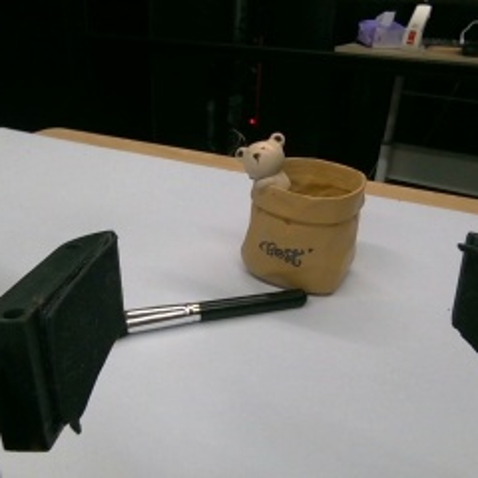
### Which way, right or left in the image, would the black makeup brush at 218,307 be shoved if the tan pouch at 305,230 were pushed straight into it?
left

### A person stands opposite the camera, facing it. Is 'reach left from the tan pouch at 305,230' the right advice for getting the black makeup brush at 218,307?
no

